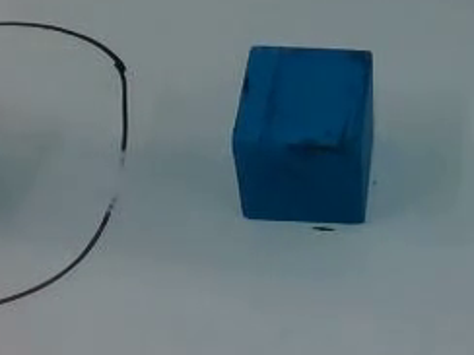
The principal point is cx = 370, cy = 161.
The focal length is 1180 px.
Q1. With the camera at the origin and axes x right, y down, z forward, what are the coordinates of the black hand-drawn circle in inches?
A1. (-6.2, -2.5, 22.1)

